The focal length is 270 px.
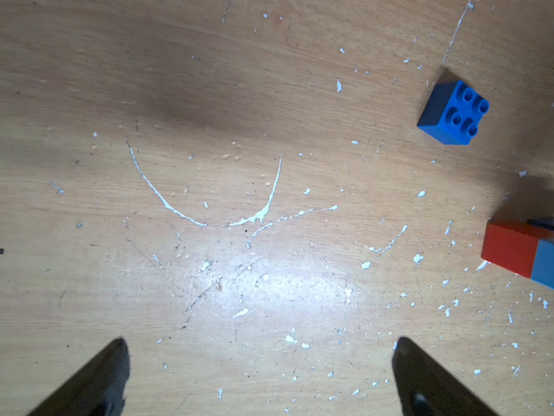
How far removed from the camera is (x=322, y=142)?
0.643 ft

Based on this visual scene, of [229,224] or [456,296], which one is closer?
[229,224]

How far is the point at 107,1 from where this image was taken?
13.6 cm

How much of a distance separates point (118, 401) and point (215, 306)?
0.115 meters

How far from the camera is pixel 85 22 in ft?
0.442

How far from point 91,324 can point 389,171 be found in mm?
241

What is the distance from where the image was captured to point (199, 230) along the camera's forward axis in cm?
18.4

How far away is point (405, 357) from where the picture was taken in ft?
0.302

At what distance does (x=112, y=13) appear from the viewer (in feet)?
0.452

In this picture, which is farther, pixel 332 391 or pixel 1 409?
pixel 332 391

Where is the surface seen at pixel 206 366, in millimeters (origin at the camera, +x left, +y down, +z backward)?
(56, 116, -212)

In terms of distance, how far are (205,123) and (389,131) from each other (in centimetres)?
13.8

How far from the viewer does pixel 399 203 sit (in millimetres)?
229

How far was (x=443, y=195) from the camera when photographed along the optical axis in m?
0.241

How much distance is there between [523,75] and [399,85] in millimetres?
117

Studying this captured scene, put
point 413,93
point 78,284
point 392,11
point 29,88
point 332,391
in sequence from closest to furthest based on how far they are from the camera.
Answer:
1. point 29,88
2. point 78,284
3. point 392,11
4. point 413,93
5. point 332,391

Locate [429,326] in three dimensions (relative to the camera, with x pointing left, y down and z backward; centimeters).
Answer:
(-14.2, 10.5, -27.5)

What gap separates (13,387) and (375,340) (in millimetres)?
282

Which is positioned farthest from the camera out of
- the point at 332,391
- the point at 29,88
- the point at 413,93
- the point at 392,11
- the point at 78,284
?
the point at 332,391

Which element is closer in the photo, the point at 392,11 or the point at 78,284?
the point at 78,284

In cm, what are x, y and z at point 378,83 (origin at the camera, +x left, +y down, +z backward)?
(-7.2, -8.4, -19.8)

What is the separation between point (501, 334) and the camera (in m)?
0.310

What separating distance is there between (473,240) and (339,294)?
0.444ft
